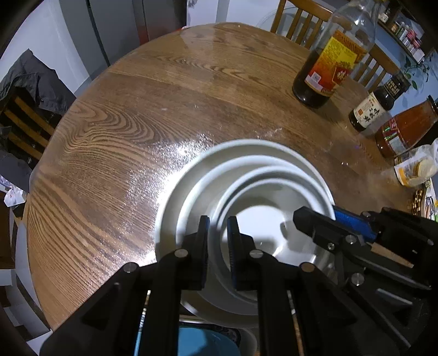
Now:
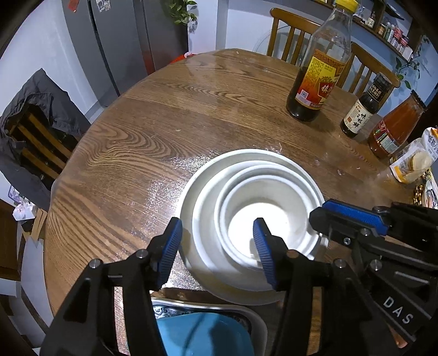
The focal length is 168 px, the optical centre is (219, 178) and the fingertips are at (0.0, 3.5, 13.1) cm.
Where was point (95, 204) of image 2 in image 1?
[71, 197]
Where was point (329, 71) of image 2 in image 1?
[348, 56]
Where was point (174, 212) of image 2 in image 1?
[156, 211]
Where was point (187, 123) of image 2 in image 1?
[176, 101]
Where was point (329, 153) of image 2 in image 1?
[335, 146]
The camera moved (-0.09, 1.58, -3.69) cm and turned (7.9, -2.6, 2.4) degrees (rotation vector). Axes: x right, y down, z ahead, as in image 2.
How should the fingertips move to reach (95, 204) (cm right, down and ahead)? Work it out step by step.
Same point in image 1: (71, 197)
Lens distortion: too large to triangulate
Depth ≈ 18.6 cm
Right of the camera ≈ -17.4 cm
Down from the camera ≈ 3.5 cm
From the fingertips = (right, down, depth) − fingertips = (-17.4, 3.5, 18.6) − (0.0, 3.5, 13.1) = (-17.4, 0.0, 5.5) cm
Would the fingertips close on that exact spot? no
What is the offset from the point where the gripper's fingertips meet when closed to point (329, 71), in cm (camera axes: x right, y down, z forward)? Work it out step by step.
Same point in image 1: (348, 56)
Lens distortion: too large to triangulate
Depth ≈ 16.1 cm
Right of the camera ≈ 15.3 cm
Down from the camera ≈ -15.0 cm
From the fingertips = (right, down, depth) − fingertips = (15.3, -15.0, 16.1) − (0.0, 3.5, 13.1) = (15.3, -18.5, 3.0) cm
Would the fingertips close on that exact spot? no
